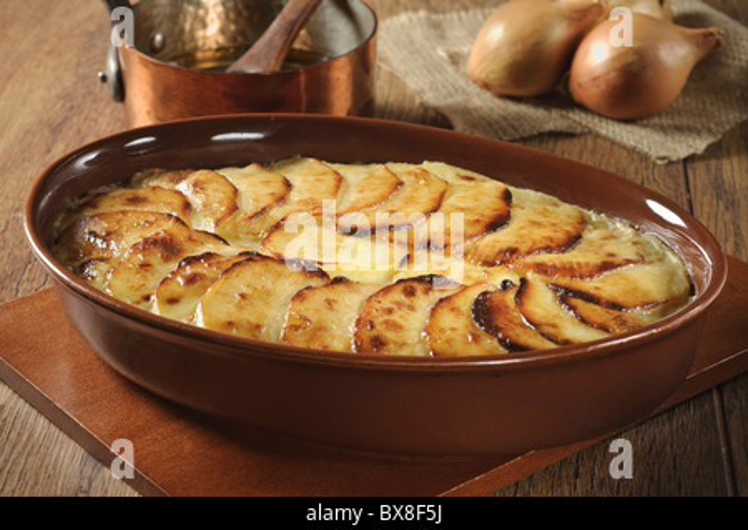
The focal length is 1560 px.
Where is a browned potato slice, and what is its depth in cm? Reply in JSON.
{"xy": [632, 286], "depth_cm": 64.3}
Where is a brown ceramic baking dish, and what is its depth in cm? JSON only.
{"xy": [369, 379], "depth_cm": 56.0}
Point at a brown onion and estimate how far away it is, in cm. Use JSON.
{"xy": [637, 67], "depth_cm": 86.1}
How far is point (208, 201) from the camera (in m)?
0.697
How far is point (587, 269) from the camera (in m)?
0.654
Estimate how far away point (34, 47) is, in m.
0.991
